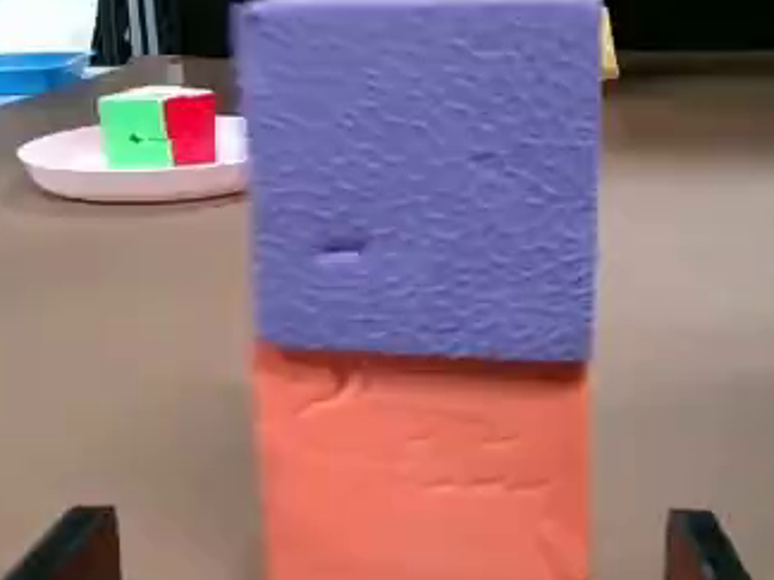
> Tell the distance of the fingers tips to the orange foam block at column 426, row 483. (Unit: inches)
The Euclidean distance from the gripper fingertips to the orange foam block at column 426, row 483 is 0.7 inches.
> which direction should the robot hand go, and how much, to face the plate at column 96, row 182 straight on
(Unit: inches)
Lining up the fingers on the plate at column 96, row 182 means moving them 7.7 inches left and 1.0 inches up.
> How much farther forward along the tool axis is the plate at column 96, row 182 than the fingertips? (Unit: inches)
Only counting the approach direction, the plate at column 96, row 182 is forward of the fingertip plane by 14.4 inches.
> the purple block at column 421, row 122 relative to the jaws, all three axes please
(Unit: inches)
The hand-frame displacement from the fingertips to the purple block at column 421, row 122 is 0.1 inches right, 2.6 inches up and 0.2 inches forward.
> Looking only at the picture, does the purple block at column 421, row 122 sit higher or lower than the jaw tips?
The purple block at column 421, row 122 is higher in the picture.
